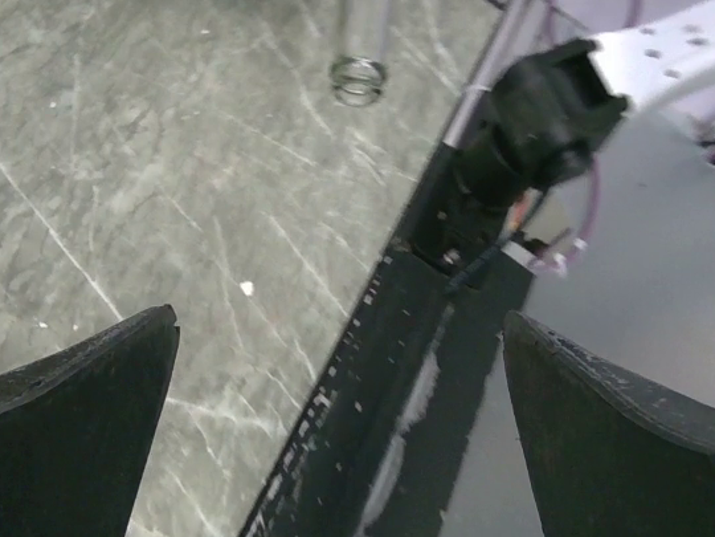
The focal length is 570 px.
Q1. Say which is nearer to the lens: the surface at <350, 145> or the surface at <154, 289>.
A1. the surface at <154, 289>

Q2. Say which is nearer to the lens: the surface at <33, 533> or the surface at <74, 62>.
A2. the surface at <33, 533>

Q3. Say which is nearer to the lens: the surface at <111, 357> or the surface at <397, 139>.
A3. the surface at <111, 357>

Q4. Give me the range from the camera to the surface at <385, 448>. No need to be exact.
A4. 39 centimeters

Q5. What's the spatial distance between the surface at <111, 357> and the surface at <154, 289>? No need to be exact.
A5. 27 centimeters

